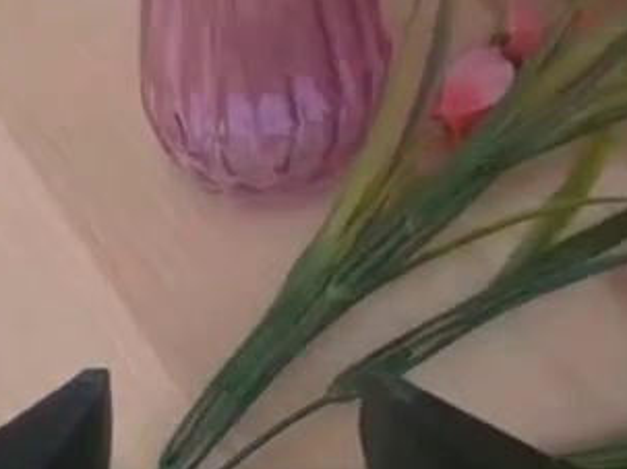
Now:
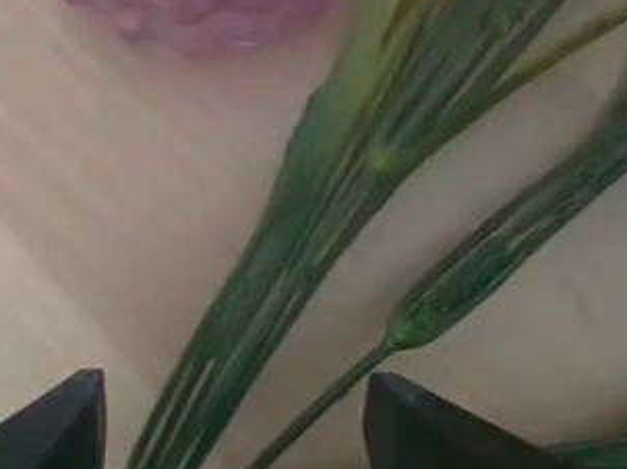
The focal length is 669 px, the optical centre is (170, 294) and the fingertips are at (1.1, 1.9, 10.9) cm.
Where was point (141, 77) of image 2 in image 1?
[210, 214]
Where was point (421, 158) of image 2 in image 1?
[362, 294]
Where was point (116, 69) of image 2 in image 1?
[196, 207]
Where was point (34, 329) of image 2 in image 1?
[121, 353]
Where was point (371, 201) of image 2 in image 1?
[330, 315]
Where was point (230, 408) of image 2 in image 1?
[230, 421]
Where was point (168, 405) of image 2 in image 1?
[196, 413]
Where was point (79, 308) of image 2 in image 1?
[149, 345]
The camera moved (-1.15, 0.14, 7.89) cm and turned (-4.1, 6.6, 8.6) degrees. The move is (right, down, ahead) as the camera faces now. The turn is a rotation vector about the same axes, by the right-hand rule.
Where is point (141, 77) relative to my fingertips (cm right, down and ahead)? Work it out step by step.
In image 1: (210, 214)
Lens distortion: small
Without the rotation = (210, 214) rotated by (4.1, -6.6, -8.6) degrees = (117, 166)
Shift in y = 166 - 77 = 89 px
Pixels from centre = 166 - 294 = -128 px
Depth = (focal length × move down - pixels from centre × move ahead) / shift = (669 × 0.14 - (-128) × 7.89) / 89 = (93.66 - (-1009.92)) / 89 = 1103.58 / 89 = 12.4 cm
Right of the camera = (x - centre x) × depth / focal length = (141 - 170) × 12.4 / 669 = -0.5 cm
Down from the camera = (y - centre y) × depth / focal length = (77 - 294) × 12.4 / 669 = -4.0 cm
From the fingertips = (right, down, depth) - fingertips = (-0.5, -4.0, 12.4) - (1.1, 1.9, 10.9) = (-1.6, -5.9, 1.5) cm
Would the fingertips close on that exact spot? no
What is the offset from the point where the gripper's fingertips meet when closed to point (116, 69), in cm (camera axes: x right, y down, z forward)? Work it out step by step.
In image 1: (196, 207)
Lens distortion: small
Without the rotation = (196, 207) rotated by (4.1, -6.6, -8.6) degrees = (102, 160)
Shift in y = 160 - 69 = 91 px
Pixels from centre = 160 - 294 = -134 px
Depth = (focal length × move down - pixels from centre × move ahead) / shift = (669 × 0.14 - (-134) × 7.89) / 91 = (93.66 - (-1057.26)) / 91 = 1150.92 / 91 = 12.6 cm
Right of the camera = (x - centre x) × depth / focal length = (116 - 170) × 12.6 / 669 = -1.0 cm
Down from the camera = (y - centre y) × depth / focal length = (69 - 294) × 12.6 / 669 = -4.2 cm
From the fingertips = (right, down, depth) - fingertips = (-1.0, -4.2, 12.6) - (1.1, 1.9, 10.9) = (-2.1, -6.1, 1.7) cm
Would the fingertips close on that exact spot? no
